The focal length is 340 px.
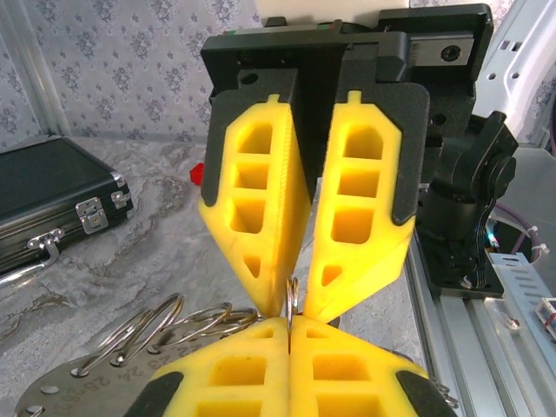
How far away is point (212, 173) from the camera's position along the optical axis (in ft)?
0.344

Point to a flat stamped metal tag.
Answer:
[65, 382]

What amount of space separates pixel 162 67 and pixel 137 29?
7.5 cm

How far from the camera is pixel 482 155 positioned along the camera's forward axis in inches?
11.91

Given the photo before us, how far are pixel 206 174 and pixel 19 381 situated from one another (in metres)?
0.287

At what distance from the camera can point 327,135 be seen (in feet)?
0.454

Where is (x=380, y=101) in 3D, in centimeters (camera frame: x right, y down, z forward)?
(2.8, -3.1, 9.6)

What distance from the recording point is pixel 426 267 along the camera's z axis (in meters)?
0.362

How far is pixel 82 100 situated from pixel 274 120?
31.61 inches

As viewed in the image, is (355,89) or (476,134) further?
(476,134)

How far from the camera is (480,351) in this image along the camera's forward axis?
289 mm

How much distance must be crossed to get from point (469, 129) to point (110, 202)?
0.397 metres

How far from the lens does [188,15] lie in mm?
607

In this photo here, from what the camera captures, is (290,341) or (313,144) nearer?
(290,341)

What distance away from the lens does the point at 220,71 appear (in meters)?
0.122

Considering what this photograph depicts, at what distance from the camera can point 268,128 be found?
10.5cm

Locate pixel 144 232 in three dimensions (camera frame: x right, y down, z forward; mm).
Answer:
(-173, 29, 427)

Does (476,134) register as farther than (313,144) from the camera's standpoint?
Yes
